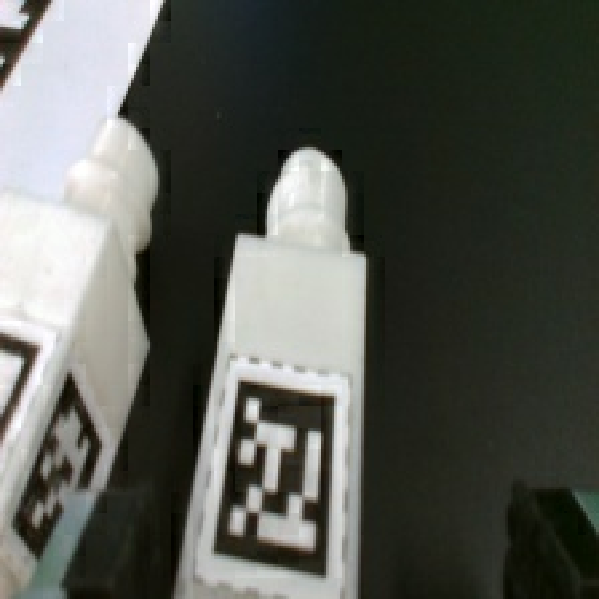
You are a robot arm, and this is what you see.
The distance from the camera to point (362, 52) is 0.177m.
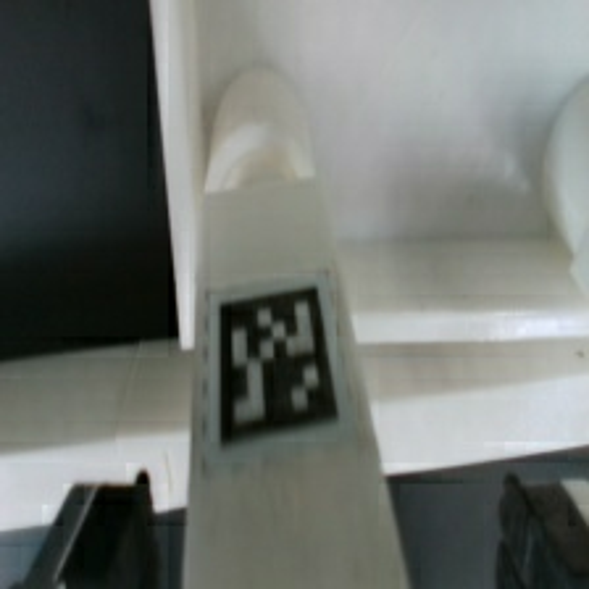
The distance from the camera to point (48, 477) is 0.145m.
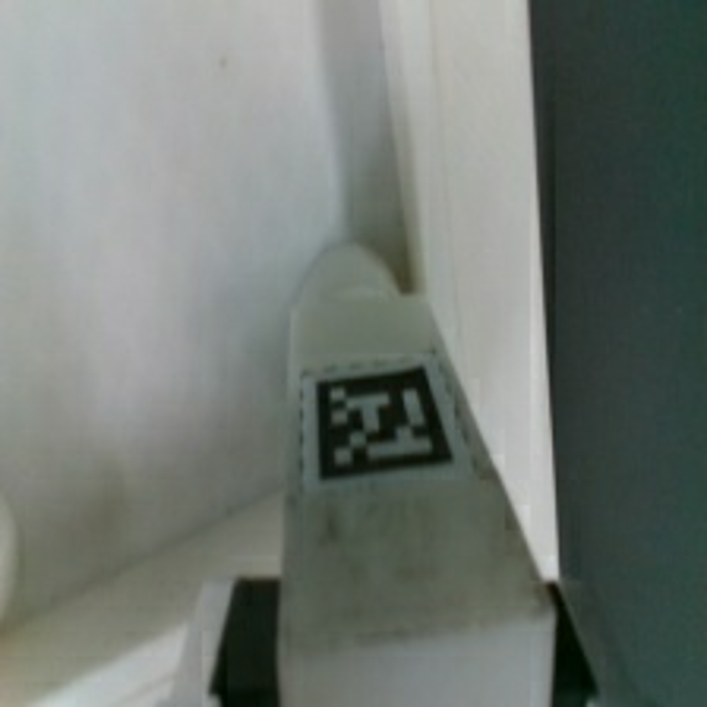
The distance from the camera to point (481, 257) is 0.117m.
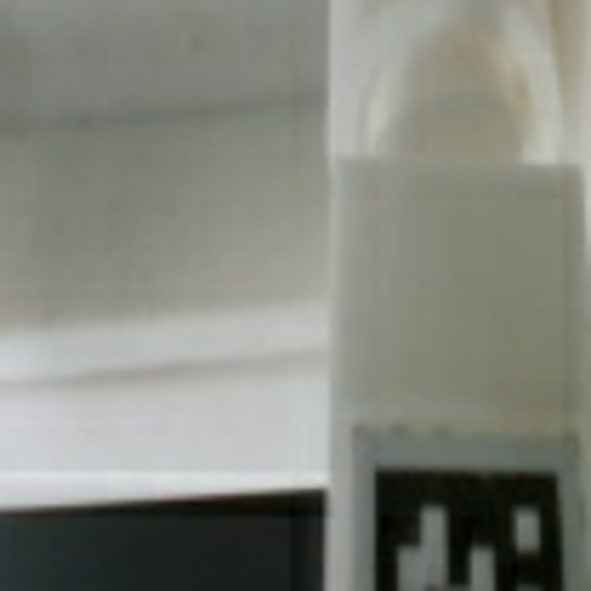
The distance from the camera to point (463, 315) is 0.100m.
